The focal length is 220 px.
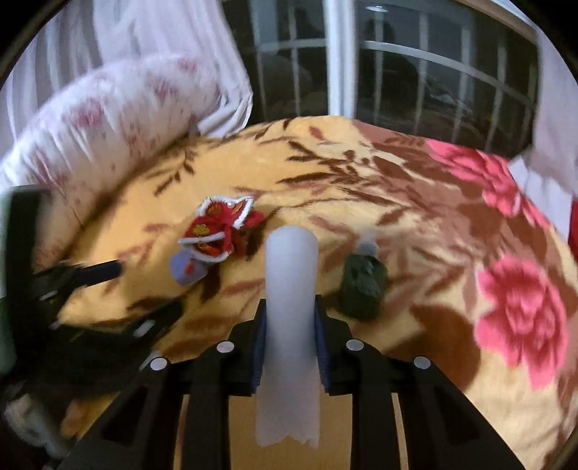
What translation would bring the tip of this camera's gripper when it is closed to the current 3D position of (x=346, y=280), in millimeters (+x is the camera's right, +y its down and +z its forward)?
(40, -15, 29)

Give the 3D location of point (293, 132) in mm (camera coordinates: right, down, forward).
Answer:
(5, -237, 399)

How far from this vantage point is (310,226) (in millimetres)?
226

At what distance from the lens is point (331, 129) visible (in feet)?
1.229

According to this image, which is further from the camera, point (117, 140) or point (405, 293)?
point (117, 140)

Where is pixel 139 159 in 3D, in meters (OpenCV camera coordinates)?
(-0.293, -0.175, 0.329)

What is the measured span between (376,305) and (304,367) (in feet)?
0.305

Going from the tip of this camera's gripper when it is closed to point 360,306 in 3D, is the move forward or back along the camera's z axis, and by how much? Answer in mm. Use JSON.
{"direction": "forward", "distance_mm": 27}

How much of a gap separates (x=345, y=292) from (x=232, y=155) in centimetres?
32.5

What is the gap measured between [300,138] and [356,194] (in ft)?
0.620

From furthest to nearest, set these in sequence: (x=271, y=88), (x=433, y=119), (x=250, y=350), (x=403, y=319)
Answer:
(x=271, y=88) > (x=433, y=119) > (x=403, y=319) > (x=250, y=350)

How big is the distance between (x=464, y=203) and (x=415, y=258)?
16.3 cm

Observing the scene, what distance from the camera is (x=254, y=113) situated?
0.591 meters

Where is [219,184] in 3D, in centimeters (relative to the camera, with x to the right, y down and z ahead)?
(-10.4, -9.7, 30.4)

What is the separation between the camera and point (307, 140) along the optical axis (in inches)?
14.63

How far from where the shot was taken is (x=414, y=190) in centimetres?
27.2

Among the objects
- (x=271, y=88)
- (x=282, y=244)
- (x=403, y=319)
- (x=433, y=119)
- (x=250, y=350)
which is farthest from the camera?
(x=271, y=88)

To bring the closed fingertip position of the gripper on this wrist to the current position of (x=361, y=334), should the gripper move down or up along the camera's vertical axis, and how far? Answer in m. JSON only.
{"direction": "down", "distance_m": 0.029}

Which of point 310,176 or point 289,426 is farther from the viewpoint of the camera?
point 310,176

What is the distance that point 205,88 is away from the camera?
1.294 feet

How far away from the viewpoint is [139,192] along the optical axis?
0.298m

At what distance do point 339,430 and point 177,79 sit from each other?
598 mm

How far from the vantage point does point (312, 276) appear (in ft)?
0.336

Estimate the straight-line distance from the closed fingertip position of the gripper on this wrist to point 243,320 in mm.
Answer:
63

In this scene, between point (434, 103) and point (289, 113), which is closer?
point (434, 103)

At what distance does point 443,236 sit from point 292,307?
21.8 centimetres

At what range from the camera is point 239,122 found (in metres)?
0.448
